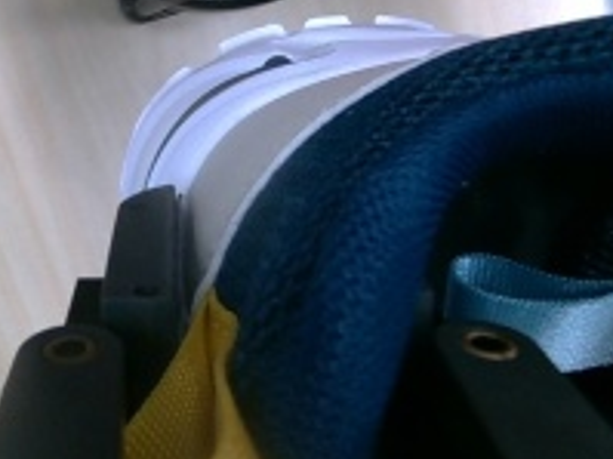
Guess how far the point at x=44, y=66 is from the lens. About 0.403 metres from the camera.
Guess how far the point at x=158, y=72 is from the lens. About 0.434 metres from the camera.
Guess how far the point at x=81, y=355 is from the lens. About 0.071 metres from the camera.
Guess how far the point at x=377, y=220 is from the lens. About 0.078 metres from the camera.
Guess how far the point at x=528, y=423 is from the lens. About 0.066 metres from the camera.
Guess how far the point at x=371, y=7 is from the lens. About 0.480 metres from the camera.
